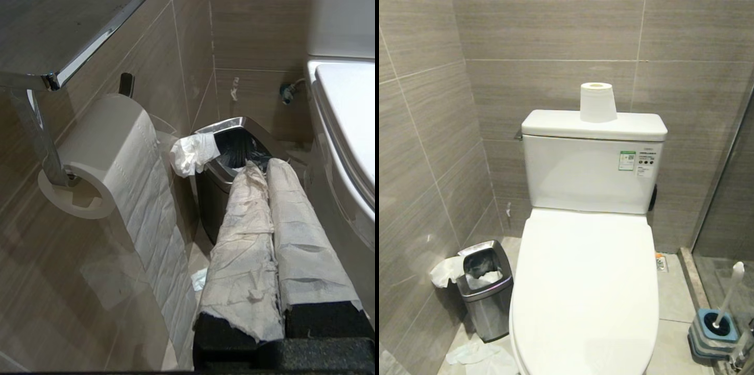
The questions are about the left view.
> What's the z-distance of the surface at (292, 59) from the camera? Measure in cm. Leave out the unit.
98.5
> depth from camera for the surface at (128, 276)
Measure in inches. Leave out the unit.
21.3
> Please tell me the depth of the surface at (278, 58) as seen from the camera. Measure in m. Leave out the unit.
0.996
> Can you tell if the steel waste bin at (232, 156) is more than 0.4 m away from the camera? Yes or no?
Yes
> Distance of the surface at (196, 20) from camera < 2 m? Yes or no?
Yes
